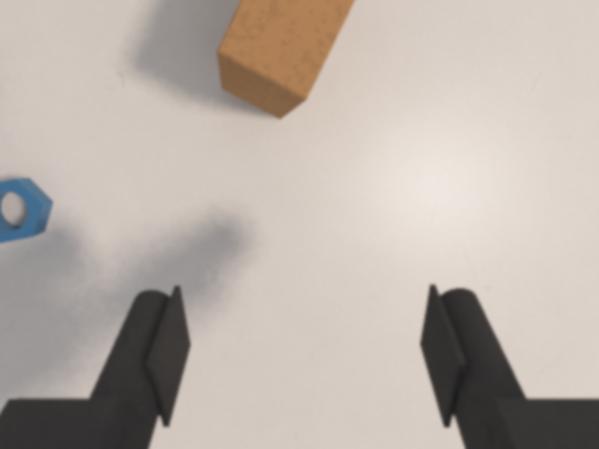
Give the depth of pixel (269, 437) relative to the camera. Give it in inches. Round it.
about 10 in
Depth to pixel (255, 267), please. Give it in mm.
about 236 mm
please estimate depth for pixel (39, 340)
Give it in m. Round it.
about 0.23 m
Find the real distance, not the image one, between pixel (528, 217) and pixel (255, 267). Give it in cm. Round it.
about 14 cm
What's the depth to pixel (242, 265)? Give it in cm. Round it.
about 23 cm
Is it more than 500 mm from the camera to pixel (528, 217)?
no
